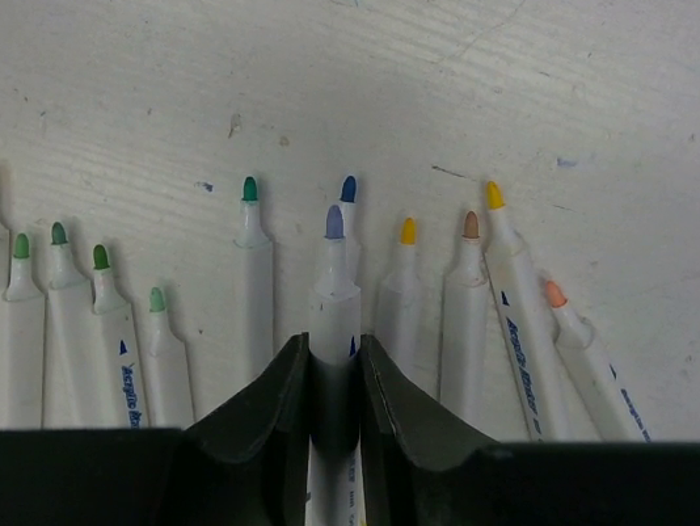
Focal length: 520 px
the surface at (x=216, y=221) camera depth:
158 mm.
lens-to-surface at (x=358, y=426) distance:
134 mm.
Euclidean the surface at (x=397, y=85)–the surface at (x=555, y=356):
95 mm.
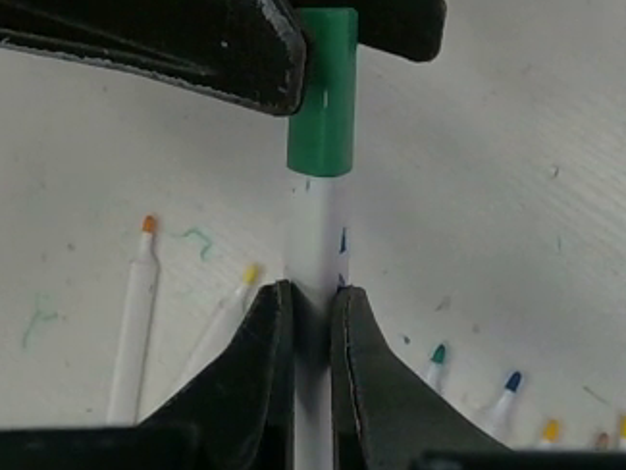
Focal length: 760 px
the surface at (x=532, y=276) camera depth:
284 mm.
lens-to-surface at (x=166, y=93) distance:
334 mm.
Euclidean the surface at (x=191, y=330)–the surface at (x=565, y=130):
173 mm.
